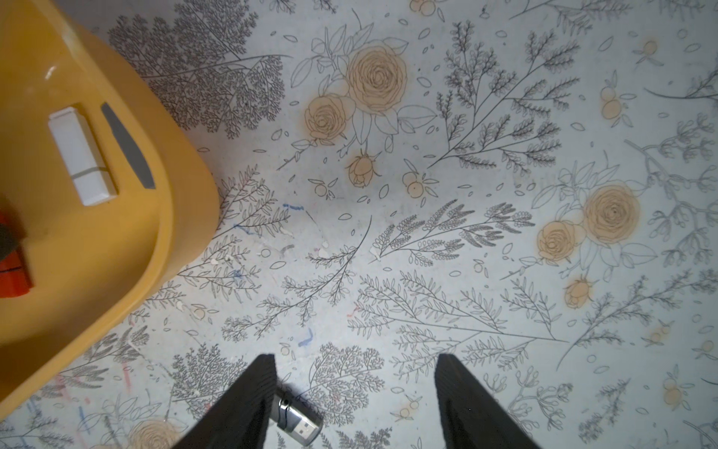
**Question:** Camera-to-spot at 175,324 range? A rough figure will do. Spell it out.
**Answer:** Eighteen centimetres.

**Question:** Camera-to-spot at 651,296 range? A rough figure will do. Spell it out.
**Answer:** Eighteen centimetres.

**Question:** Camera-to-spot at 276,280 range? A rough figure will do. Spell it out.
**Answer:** Seventeen centimetres.

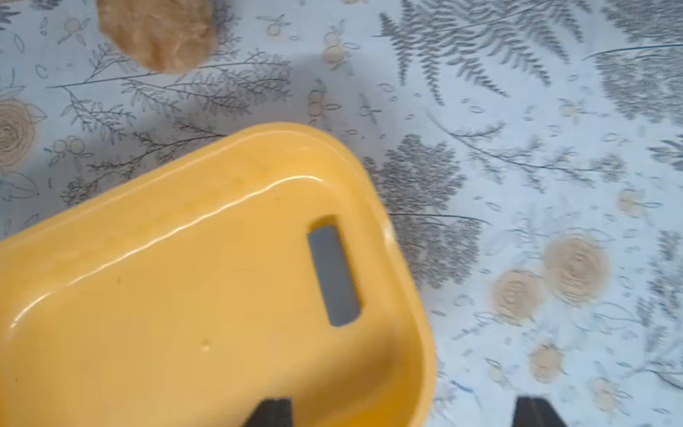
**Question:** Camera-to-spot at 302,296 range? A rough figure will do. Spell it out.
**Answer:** Thirty-one centimetres.

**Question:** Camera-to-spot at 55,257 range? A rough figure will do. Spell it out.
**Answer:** Thirty-one centimetres.

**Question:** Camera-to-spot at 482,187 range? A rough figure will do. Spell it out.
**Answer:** Thirty centimetres.

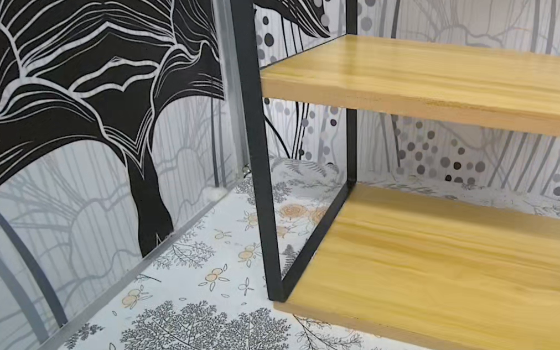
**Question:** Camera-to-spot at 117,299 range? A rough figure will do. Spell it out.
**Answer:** Thirty-five centimetres.

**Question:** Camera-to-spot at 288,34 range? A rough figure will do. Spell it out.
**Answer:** Fifty-three centimetres.

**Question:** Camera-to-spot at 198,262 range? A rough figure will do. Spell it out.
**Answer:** Thirty-eight centimetres.

